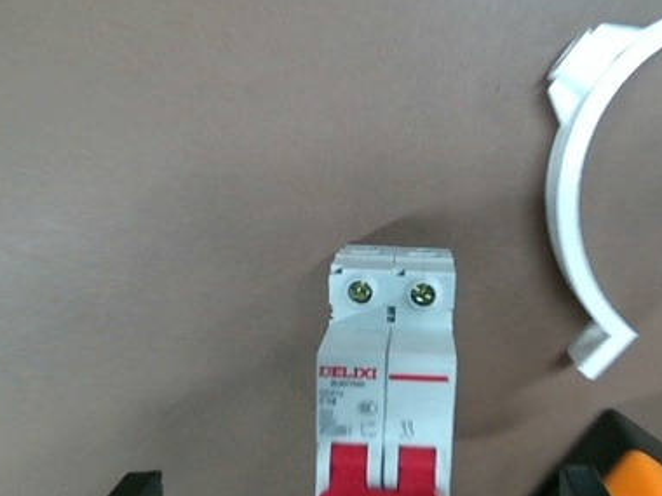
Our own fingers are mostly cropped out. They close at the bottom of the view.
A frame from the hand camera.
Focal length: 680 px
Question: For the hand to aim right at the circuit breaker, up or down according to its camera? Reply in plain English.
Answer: Shift up.

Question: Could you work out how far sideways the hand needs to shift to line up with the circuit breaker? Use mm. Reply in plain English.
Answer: From here, 6 mm right.

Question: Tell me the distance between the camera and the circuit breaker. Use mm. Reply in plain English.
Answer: Around 172 mm.

